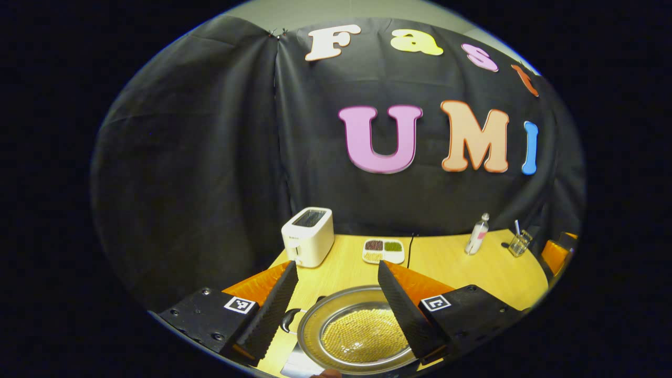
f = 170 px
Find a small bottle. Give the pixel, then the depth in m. (476, 234), 0.444 metres
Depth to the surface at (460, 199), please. 0.528 metres
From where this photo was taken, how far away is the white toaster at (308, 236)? 0.468 metres
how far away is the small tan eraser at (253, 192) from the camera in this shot I can't spot any small tan eraser.
